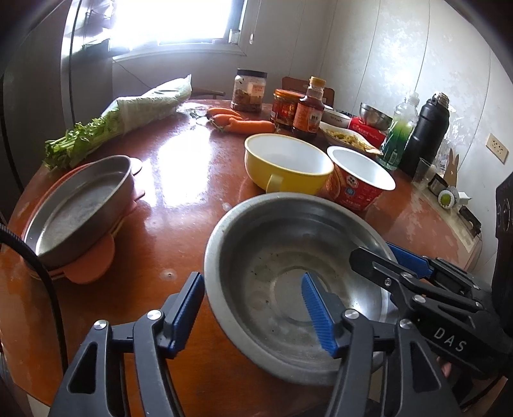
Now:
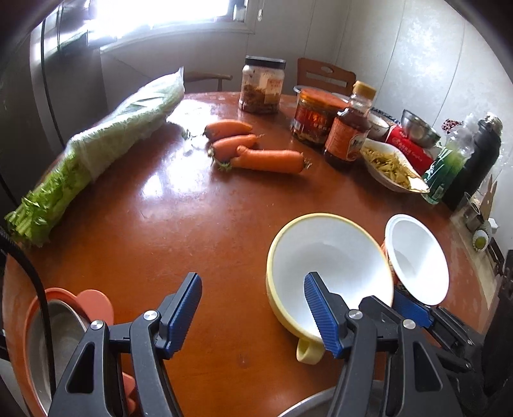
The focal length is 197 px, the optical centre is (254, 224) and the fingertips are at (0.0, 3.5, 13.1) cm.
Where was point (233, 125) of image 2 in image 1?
[227, 110]
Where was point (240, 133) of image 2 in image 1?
[232, 114]
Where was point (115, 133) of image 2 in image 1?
[146, 104]
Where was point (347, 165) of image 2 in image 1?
[310, 136]
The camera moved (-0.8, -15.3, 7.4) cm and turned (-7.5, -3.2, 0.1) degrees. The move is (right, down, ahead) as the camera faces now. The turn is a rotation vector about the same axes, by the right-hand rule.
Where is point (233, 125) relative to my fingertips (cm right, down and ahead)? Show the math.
Match in image 1: (227, 110)
Lens distortion: too large to triangulate
Estimated depth ≈ 29.8 cm
Right of the camera ≈ -3.5 cm
Down from the camera ≈ -16.5 cm
From the fingertips = (right, down, depth) - fingertips = (-3.5, -16.5, 29.8) - (0.0, 3.5, 13.1) = (-3.5, -20.0, 16.7) cm
Between the fingers? no
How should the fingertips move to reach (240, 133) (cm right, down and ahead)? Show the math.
Match in image 1: (232, 114)
Lens distortion: too large to triangulate
Estimated depth ≈ 30.9 cm
Right of the camera ≈ -2.3 cm
Down from the camera ≈ -15.3 cm
From the fingertips = (right, down, depth) - fingertips = (-2.3, -15.3, 30.9) - (0.0, 3.5, 13.1) = (-2.3, -18.8, 17.8) cm
Between the fingers? no
